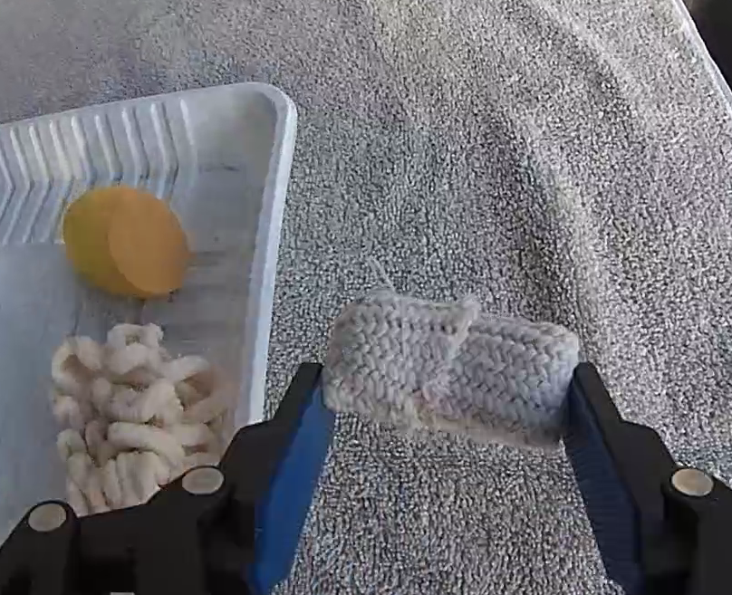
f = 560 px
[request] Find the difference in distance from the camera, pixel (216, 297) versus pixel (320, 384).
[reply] about 8.5 cm
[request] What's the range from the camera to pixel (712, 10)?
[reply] about 28.1 cm
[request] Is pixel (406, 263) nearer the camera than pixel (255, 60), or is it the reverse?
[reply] pixel (406, 263)
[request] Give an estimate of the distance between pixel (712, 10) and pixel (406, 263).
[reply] about 28.9 cm
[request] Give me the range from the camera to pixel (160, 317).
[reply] about 19.9 cm
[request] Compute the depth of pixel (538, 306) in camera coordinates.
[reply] about 18.3 cm
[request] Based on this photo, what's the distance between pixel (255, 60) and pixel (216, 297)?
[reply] about 14.1 cm
